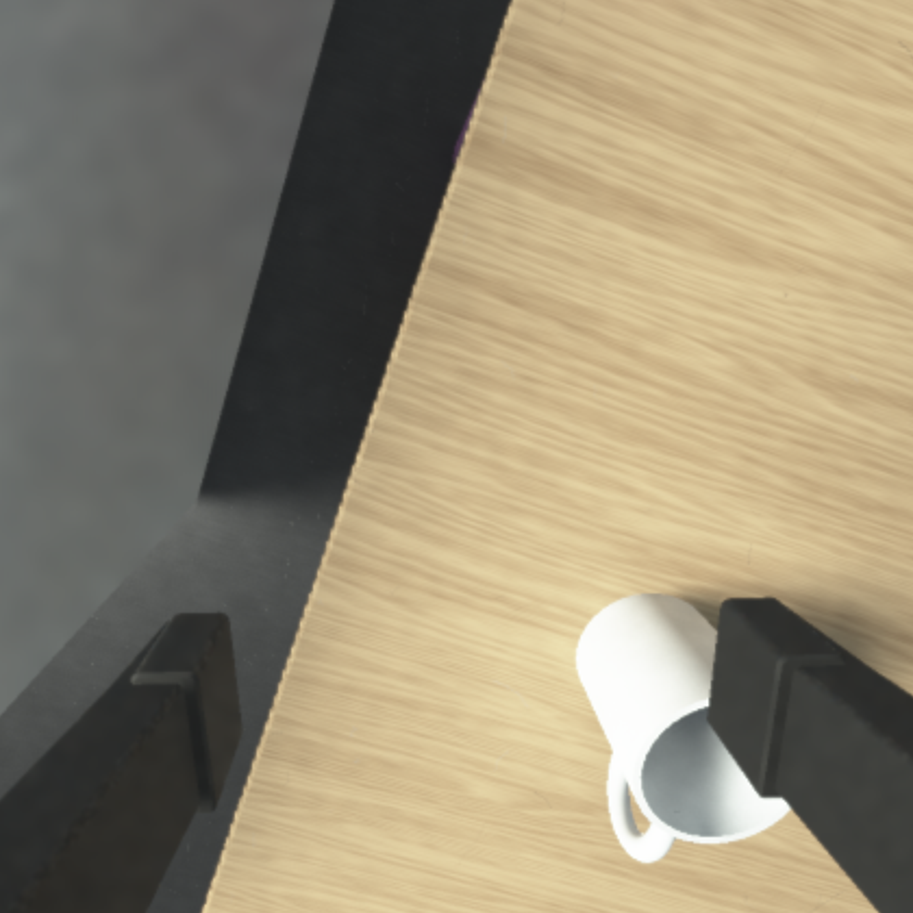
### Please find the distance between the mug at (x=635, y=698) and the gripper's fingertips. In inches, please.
6.8in

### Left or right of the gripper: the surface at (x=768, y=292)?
right

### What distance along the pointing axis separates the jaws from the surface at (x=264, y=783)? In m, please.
0.173m

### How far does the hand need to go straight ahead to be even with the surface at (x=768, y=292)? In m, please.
0.177m

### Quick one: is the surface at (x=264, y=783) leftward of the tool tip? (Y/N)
Y

